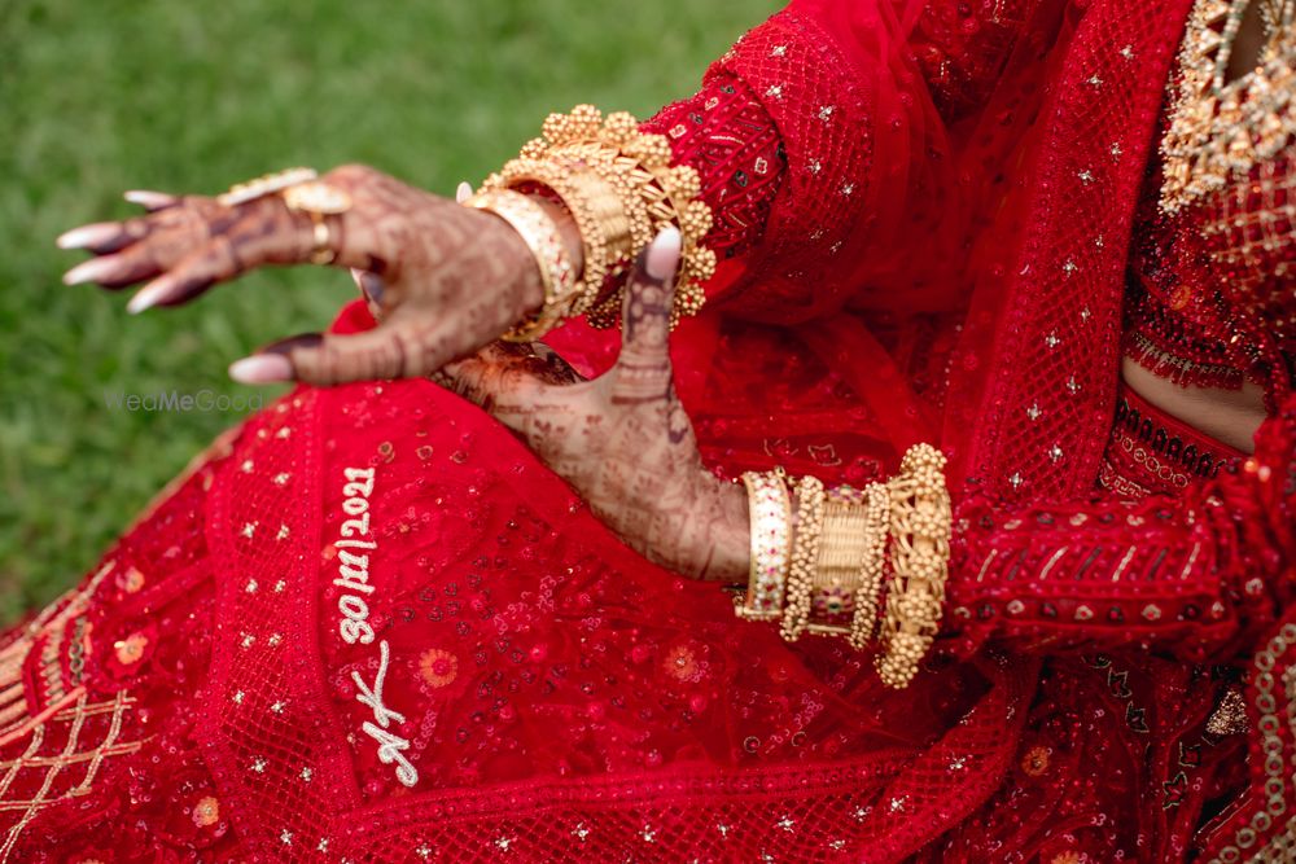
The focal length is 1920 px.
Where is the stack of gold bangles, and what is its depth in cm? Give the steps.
Pixel: (601, 214)
Edge pixels: (526, 144), (700, 307)
Size in the image = sqrt((700 - 526)^2 + (307 - 144)^2) = 238 px
Real size ≈ 8.0 cm
Distance from the camera = focal length * real size / size in the image = 1920 * 8.0 / 238 = 64.5 cm
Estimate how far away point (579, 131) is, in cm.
66.4
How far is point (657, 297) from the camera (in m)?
0.60
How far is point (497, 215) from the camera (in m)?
0.62
